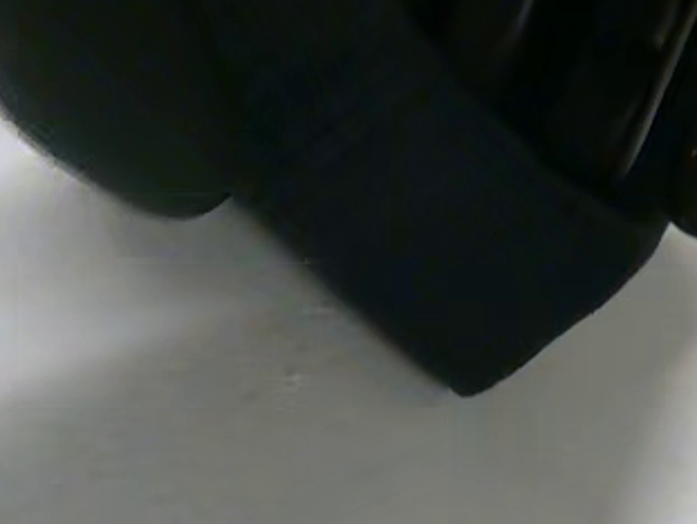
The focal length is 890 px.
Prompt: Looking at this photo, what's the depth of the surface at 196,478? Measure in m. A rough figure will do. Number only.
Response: 0.15

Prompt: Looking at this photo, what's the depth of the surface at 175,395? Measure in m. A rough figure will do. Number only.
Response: 0.16

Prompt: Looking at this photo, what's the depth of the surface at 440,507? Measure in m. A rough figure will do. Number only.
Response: 0.16

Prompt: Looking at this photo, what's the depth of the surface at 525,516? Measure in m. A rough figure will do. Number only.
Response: 0.16

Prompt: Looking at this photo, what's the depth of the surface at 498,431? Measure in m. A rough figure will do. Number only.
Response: 0.17

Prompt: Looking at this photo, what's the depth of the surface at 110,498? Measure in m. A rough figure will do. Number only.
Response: 0.15

